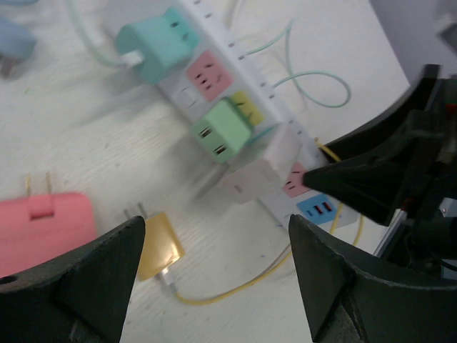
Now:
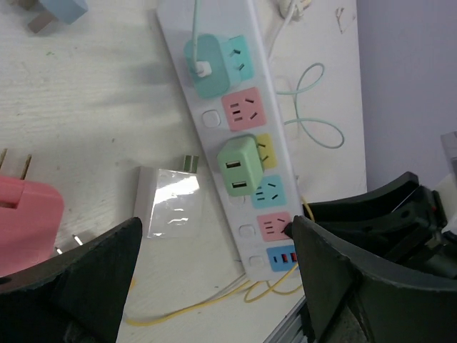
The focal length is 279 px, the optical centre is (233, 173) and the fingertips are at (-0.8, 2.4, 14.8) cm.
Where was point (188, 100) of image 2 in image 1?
[165, 90]
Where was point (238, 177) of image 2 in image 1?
[216, 143]
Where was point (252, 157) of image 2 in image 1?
[224, 119]
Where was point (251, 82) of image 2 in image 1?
[201, 47]
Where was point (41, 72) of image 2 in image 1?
[26, 108]
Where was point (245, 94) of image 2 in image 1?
[202, 61]
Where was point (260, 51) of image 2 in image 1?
[195, 13]
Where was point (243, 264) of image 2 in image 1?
[284, 227]
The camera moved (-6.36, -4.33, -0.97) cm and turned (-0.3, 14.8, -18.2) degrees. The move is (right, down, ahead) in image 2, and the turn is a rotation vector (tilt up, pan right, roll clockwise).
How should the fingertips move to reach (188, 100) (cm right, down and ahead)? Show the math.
Same point in image 1: (165, 90)
Lens distortion: small
Without the rotation = (165, 90) rotated by (0.3, -14.8, 18.2) degrees = (117, 50)
Parallax in x = 117 - 188 = -71 px
Pixels from centre = 117 - 233 = -116 px
Depth = (focal length * move right - pixels from centre * move ahead) / parallax = (279 * (-6.36) - (-116) * (-0.97)) / (-71) = (-1774.44 - 112.52) / (-71) = -1886.96 / (-71) = 26.6 cm
Right of the camera = (x - centre x) * depth / focal length = (188 - 233) * 26.6 / 279 = -4.3 cm
Down from the camera = (y - centre y) * depth / focal length = (100 - 173) * 26.6 / 279 = -7.0 cm
From the fingertips = (right, down, depth) - fingertips = (-4.3, -7.0, 26.6) - (-0.8, 2.4, 14.8) = (-3.5, -9.4, 11.8) cm
Between the fingers? no
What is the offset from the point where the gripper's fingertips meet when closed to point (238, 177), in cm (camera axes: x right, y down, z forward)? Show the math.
Same point in image 1: (216, 143)
Lens distortion: small
Without the rotation = (216, 143) rotated by (0.3, -14.8, 18.2) degrees = (153, 124)
Parallax in x = 153 - 238 = -85 px
Pixels from centre = 153 - 233 = -80 px
Depth = (focal length * move right - pixels from centre * move ahead) / parallax = (279 * (-6.36) - (-80) * (-0.97)) / (-85) = (-1774.44 - 77.6) / (-85) = -1852.04 / (-85) = 21.8 cm
Right of the camera = (x - centre x) * depth / focal length = (238 - 233) * 21.8 / 279 = 0.4 cm
Down from the camera = (y - centre y) * depth / focal length = (177 - 173) * 21.8 / 279 = 0.3 cm
From the fingertips = (right, down, depth) - fingertips = (0.4, 0.3, 21.8) - (-0.8, 2.4, 14.8) = (1.2, -2.1, 7.0) cm
Between the fingers? no
